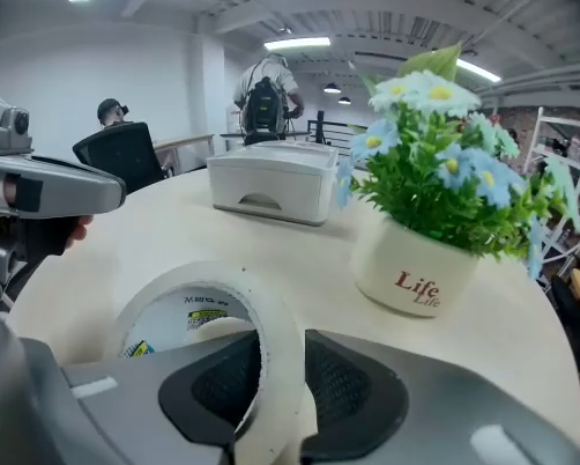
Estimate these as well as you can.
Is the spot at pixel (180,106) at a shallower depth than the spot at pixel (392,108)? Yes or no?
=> No.
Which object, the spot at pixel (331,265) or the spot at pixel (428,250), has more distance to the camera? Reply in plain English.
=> That would be the spot at pixel (331,265).
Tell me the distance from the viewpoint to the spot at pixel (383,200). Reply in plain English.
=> I'd estimate 12.3 centimeters.
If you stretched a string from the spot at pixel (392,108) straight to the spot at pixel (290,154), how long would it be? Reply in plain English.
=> Estimated: 26.5 centimeters.
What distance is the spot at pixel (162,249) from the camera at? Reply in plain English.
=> Its depth is about 20.0 centimeters.
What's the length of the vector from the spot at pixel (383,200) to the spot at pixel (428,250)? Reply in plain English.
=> It's about 5.0 centimeters.
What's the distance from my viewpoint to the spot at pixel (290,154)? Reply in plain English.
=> Depth: 33.4 centimeters.
